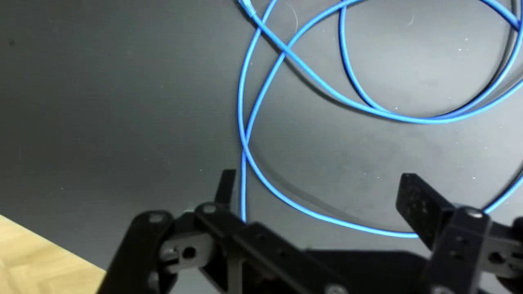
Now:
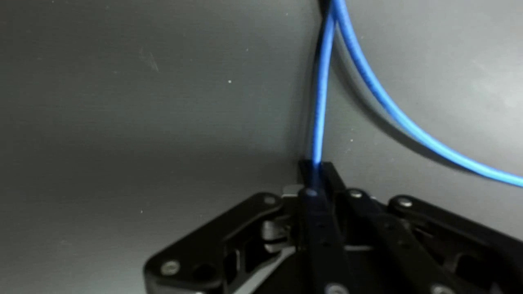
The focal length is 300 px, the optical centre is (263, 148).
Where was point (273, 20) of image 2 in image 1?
[222, 146]
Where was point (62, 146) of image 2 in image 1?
[130, 193]
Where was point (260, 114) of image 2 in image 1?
[216, 184]
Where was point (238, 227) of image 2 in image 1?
on the gripper
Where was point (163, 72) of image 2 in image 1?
[175, 165]
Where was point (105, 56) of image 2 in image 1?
[152, 158]
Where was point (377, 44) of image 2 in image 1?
[266, 157]
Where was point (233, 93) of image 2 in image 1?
[205, 175]
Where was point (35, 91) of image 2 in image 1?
[122, 170]
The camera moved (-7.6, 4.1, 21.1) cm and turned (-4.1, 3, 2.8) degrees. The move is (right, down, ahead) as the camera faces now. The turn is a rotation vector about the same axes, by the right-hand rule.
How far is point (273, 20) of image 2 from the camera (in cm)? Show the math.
In image 1: (222, 146)
Lens distortion: small
With the camera's turn undone = (222, 146) rotated by (4.1, -3, -2.8) degrees = (205, 127)
Shift in y = 127 - 20 = 107 px
Pixels from centre = 127 - 148 = -21 px
Depth = (focal length * move down - pixels from centre * move ahead) / shift = (300 * 4.1 - (-21) * 21.1) / 107 = (1230 - (-443.1)) / 107 = 1673.1 / 107 = 15.6 cm
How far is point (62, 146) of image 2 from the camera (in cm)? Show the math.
In image 1: (130, 193)
Lens distortion: small
With the camera's turn undone = (130, 193) rotated by (4.1, -3, -2.8) degrees = (114, 179)
Shift in x = 114 - 62 = 52 px
Pixels from centre = 114 - 263 = -149 px
Depth = (focal length * move right - pixels from centre * move ahead) / shift = (300 * (-7.6) - (-149) * 21.1) / 52 = (-2280 - (-3143.9)) / 52 = 863.9 / 52 = 16.6 cm
